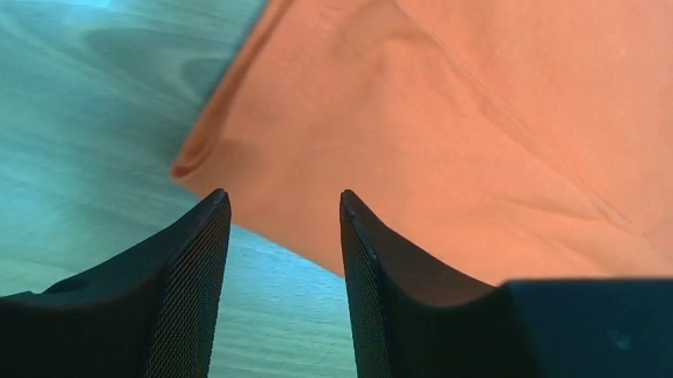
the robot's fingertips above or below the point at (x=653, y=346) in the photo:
Above.
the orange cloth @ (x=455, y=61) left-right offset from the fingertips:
Right by 7.8 centimetres.
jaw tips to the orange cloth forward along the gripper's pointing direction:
8.4 centimetres.
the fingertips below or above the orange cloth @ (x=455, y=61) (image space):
Below.
